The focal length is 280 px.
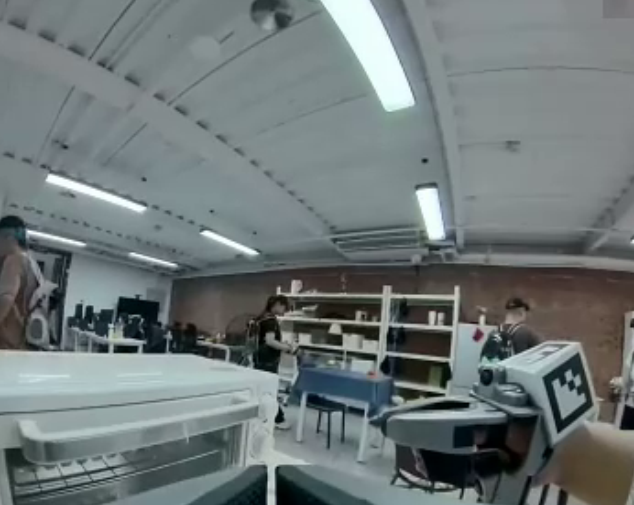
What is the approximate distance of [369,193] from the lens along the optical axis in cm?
346.1

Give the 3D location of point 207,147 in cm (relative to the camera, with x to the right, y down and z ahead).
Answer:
(-97.5, -103.1, 251.6)

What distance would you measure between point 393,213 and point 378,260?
1.02m

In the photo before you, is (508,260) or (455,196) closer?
(455,196)

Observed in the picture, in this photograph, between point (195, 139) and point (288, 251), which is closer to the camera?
point (195, 139)

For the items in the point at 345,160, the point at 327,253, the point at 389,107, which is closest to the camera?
the point at 389,107

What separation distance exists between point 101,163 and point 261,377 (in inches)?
142.78

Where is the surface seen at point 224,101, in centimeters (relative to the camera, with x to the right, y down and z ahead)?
(-69.0, -125.8, 215.1)

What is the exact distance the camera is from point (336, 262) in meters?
4.88

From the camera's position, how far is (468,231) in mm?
3902

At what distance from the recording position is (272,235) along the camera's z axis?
4.99 metres

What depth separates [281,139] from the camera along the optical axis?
104.01 inches

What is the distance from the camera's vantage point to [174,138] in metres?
2.23

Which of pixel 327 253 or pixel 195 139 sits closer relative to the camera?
pixel 195 139

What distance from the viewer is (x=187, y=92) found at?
201.8 cm

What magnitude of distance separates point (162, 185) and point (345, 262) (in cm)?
308.3

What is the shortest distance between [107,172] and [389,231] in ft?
12.61

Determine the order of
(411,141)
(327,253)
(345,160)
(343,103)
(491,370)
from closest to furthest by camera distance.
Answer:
1. (491,370)
2. (343,103)
3. (411,141)
4. (345,160)
5. (327,253)

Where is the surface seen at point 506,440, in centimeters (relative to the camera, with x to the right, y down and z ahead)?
(17.4, 14.7, 18.7)

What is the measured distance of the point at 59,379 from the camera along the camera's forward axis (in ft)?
0.60

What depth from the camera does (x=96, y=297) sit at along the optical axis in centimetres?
426.4

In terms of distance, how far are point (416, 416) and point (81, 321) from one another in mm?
5946

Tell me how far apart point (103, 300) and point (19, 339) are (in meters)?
4.25
